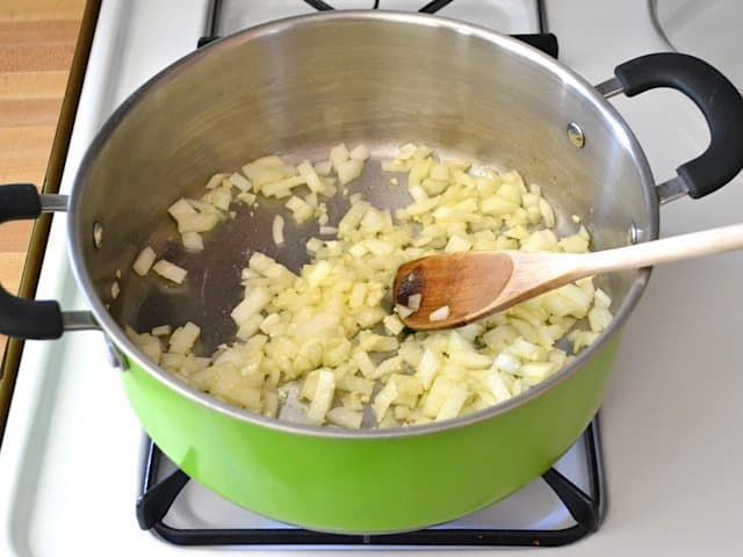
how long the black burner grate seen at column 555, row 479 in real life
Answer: 211 mm.
